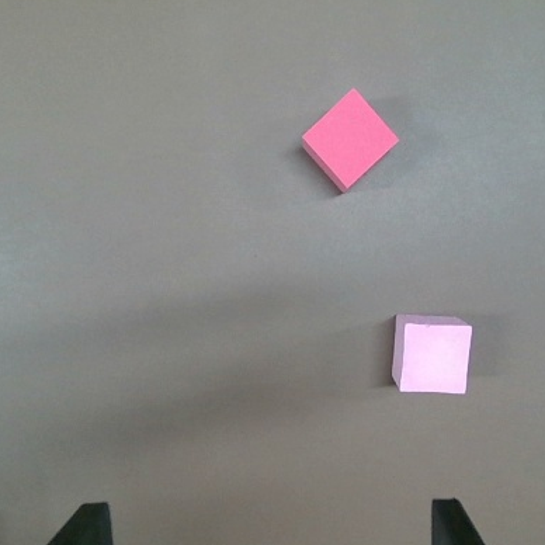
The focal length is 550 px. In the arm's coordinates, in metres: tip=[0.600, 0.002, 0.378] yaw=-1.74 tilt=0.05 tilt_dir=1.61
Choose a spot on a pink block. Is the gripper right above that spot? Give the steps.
Pink block: at (351, 138)
Spot straight below the gripper: (314, 321)
Gap right in the picture ≈ 0.036 m
Gap up in the picture ≈ 0.164 m
Picture right, in the arm's axes = (cos(yaw), sin(yaw)) = (cos(-1.74), sin(-1.74)) = (-0.168, -0.986)
Picture up, in the arm's axes = (-sin(yaw), cos(yaw)) = (0.986, -0.168)
Move = gap right · picture right + gap up · picture up = 0.036 · (-0.168, -0.986) + 0.164 · (0.986, -0.168) = (0.156, -0.063) m
New position = tip + move = (0.600, 0.002) + (0.156, -0.063) = (0.756, -0.061) m
Length of the move = √(0.156² + (-0.063)²) = 0.168 m
Lined up (within 0.02 m)? 0.168 ≥ 0.02, so no
